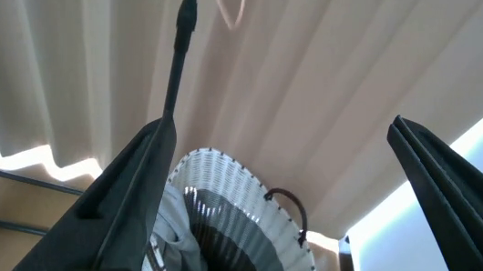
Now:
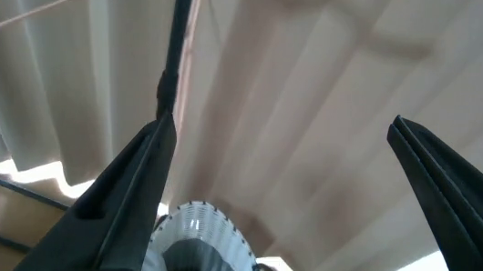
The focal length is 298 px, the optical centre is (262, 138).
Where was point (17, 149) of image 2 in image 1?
[1, 133]
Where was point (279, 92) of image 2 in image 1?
[270, 35]
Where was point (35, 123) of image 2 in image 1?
[22, 99]
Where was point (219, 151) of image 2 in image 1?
[214, 106]
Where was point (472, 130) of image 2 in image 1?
[434, 54]
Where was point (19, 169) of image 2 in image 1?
[3, 154]
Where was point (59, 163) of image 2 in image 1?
[47, 147]
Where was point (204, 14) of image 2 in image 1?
out of view
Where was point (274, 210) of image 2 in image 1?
[268, 165]
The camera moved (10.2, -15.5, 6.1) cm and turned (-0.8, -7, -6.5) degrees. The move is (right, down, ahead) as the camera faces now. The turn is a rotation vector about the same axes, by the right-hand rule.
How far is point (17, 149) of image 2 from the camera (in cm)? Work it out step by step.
Same point in image 1: (1, 133)
Lens distortion: small
With the camera's turn undone = (1, 133) rotated by (0.8, 7, 6.5) degrees = (61, 105)
Shift in x = 61 - 17 = 44 px
Pixels from centre = 61 - 262 = -201 px
Depth = (focal length * move right - pixels from centre * move ahead) / shift = (298 * 10.2 - (-201) * 6.1) / 44 = (3039.6 - (-1226.1)) / 44 = 4265.7 / 44 = 96.9 cm
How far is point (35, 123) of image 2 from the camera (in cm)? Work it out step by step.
Same point in image 1: (22, 99)
Lens distortion: small
With the camera's turn undone = (22, 99) rotated by (0.8, 7, 6.5) degrees = (82, 75)
Shift in y = 75 - 123 = -48 px
Pixels from centre = 75 - 138 = -63 px
Depth = (focal length * move down - pixels from centre * move ahead) / shift = (298 * (-15.5) - (-63) * 6.1) / (-48) = (-4619 - (-384.3)) / (-48) = -4234.7 / (-48) = 88.2 cm
